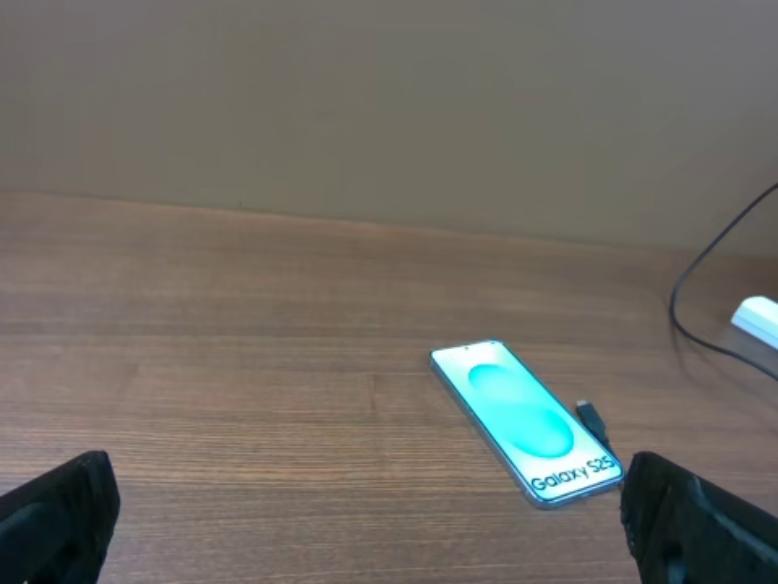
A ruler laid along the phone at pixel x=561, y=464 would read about 14.4 centimetres.
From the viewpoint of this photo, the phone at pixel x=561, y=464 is 32.5 centimetres away.
